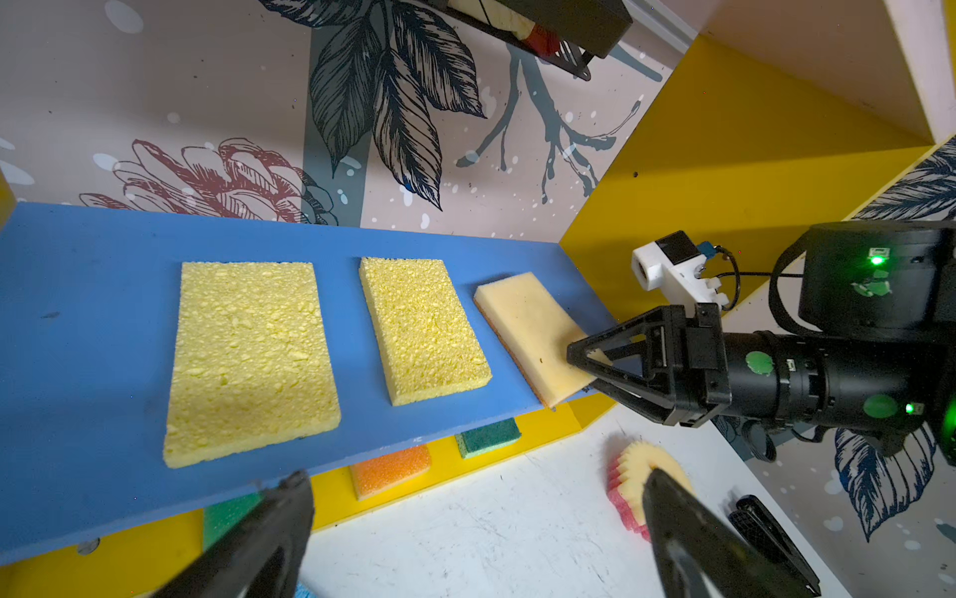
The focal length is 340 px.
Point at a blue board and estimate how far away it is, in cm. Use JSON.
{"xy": [87, 262], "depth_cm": 20.6}
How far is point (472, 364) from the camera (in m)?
0.26
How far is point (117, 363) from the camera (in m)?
0.18
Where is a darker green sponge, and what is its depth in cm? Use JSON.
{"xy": [479, 441], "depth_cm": 36.0}
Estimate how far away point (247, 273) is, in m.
0.23
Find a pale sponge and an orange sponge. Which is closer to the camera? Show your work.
Pale sponge: pixel (254, 395), depth ≈ 18.2 cm
Orange sponge: pixel (380, 474), depth ≈ 30.0 cm
Compare the depths: 18.2 < 30.0
Closer: pale sponge
